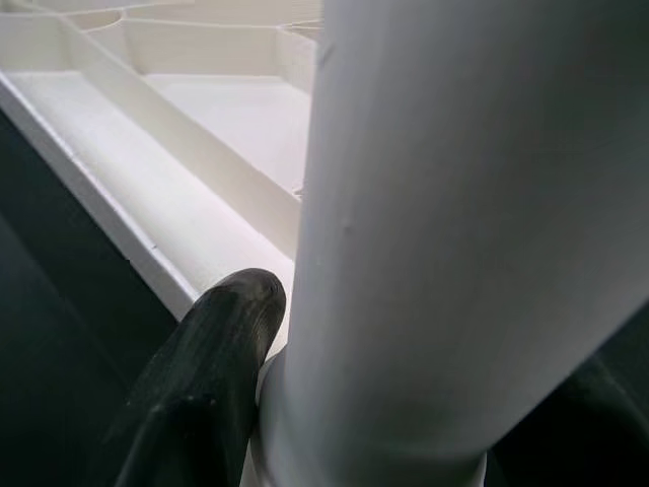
Guess how far the surface at (228, 356) is from the lens.
(A) 9cm (B) 6cm
Answer:
B
What distance separates the surface at (135, 43) from the camera?
(A) 3cm (B) 24cm (C) 12cm (D) 6cm
Answer:
B
What distance separates the surface at (228, 356) from the surface at (135, 43)?
(A) 25cm (B) 15cm
Answer:
A
